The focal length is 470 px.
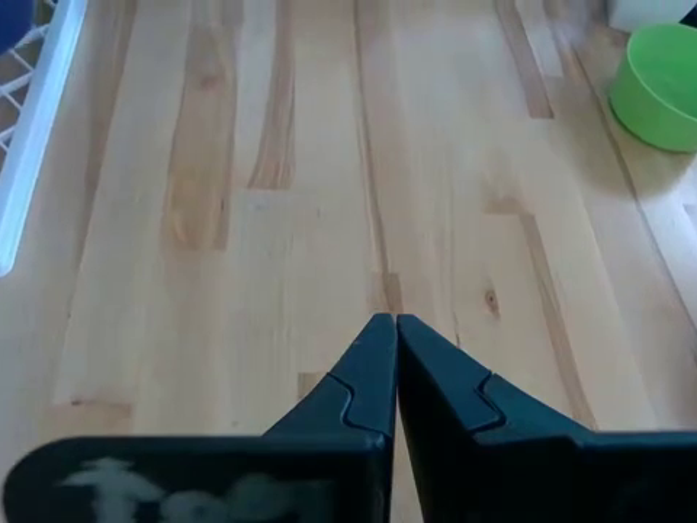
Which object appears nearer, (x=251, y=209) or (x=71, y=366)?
(x=71, y=366)

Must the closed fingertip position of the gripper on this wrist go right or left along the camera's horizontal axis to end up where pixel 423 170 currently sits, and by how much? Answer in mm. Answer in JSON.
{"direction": "right", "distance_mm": 43}

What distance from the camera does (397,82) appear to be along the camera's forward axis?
15.49 inches

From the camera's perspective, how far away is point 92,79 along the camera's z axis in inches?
14.02

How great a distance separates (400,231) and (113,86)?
0.240m

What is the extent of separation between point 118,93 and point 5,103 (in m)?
0.072

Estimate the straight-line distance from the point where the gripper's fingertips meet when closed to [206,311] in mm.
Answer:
202

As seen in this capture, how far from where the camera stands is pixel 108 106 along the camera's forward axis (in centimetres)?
34.6

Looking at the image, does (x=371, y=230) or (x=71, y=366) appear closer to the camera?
(x=71, y=366)

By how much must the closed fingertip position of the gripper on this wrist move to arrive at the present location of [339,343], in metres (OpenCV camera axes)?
(-0.019, 0.031, 0.176)

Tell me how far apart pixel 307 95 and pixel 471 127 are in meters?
0.134

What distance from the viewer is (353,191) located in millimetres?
337

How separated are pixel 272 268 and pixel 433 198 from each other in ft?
0.417

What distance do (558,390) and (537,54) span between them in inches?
12.25

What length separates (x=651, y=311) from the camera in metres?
0.320

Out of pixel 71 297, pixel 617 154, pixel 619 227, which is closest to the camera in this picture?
pixel 71 297

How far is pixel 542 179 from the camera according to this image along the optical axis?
0.363 meters

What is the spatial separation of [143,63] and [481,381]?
0.388 metres

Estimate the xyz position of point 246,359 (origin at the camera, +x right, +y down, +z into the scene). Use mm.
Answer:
(-59, 56, 275)

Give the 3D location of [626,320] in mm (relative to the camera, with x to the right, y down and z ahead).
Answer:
(189, 40, 315)

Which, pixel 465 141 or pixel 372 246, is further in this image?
pixel 465 141

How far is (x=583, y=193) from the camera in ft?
1.184

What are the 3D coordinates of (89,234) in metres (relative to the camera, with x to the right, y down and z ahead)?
(-0.162, -0.017, 0.298)

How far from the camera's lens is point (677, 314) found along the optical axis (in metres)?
0.322

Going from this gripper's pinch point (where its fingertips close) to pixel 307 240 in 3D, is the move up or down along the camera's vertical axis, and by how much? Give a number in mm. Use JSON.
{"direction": "up", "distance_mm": 32}

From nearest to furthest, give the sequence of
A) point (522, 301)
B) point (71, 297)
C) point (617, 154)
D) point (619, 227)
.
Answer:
point (71, 297)
point (522, 301)
point (619, 227)
point (617, 154)

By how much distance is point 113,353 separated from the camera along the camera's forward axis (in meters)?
0.267
